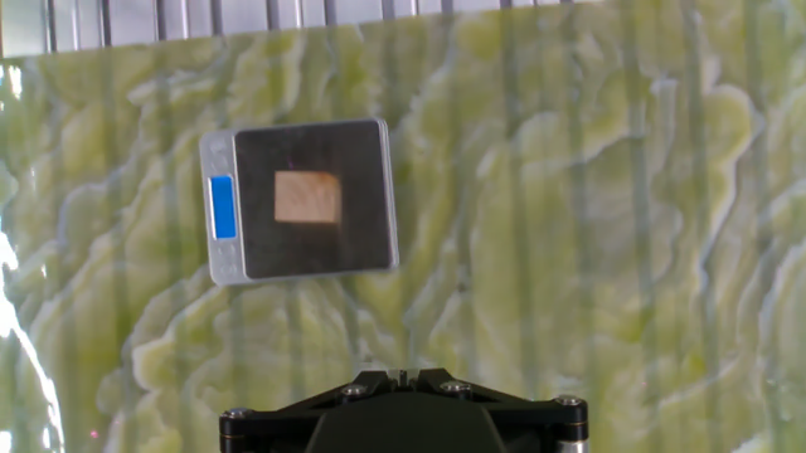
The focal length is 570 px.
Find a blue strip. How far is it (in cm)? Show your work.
Location: (219, 181)
Edges: (221, 176), (226, 238)
Apparent span = sqrt((226 - 221)^2 + (238 - 176)^2) = 62 px
Actual span: about 4.2 cm
Distance = focal length * actual span / apparent span = 570 * 4.2 / 62 = 38.6 cm
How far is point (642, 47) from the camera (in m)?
0.382
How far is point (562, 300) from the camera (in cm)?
38.7
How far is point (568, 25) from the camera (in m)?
0.384
